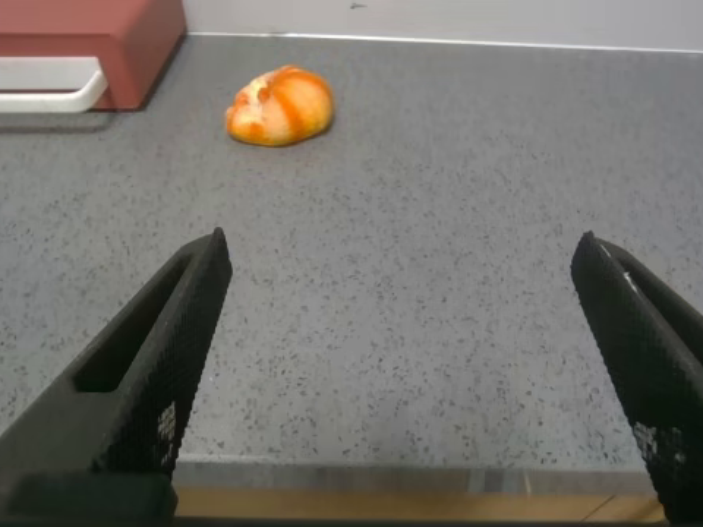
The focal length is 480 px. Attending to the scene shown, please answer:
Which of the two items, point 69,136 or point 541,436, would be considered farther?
point 69,136

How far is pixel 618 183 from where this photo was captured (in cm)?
42.0

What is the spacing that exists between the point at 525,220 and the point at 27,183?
16.68 inches

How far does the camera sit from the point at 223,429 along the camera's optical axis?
10.40 inches

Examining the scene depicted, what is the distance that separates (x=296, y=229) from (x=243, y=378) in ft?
0.44

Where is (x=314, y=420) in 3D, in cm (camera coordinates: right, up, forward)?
(-2.1, -8.9, 26.7)

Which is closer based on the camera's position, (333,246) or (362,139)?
(333,246)

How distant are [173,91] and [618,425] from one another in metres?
0.52

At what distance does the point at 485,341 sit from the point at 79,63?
44.4 cm

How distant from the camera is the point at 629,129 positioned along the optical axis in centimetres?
48.4

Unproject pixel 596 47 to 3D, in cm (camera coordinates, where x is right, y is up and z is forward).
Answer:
(32.9, 28.9, 62.6)

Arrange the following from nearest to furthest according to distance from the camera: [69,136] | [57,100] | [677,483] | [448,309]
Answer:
[677,483] → [448,309] → [57,100] → [69,136]

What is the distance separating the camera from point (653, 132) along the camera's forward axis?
0.48m

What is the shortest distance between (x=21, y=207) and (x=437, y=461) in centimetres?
37.8

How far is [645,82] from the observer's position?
1.835 feet

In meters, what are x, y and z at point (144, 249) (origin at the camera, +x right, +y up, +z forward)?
(-0.155, 0.010, 0.361)

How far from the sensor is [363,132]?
47.5cm

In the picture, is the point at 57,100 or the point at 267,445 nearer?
the point at 267,445

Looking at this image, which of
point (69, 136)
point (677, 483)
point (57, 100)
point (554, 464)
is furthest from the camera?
point (69, 136)

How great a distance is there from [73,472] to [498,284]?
30.9 centimetres

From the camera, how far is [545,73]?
572mm

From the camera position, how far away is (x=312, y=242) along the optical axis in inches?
14.41

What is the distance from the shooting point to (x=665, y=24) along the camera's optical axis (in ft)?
1.97
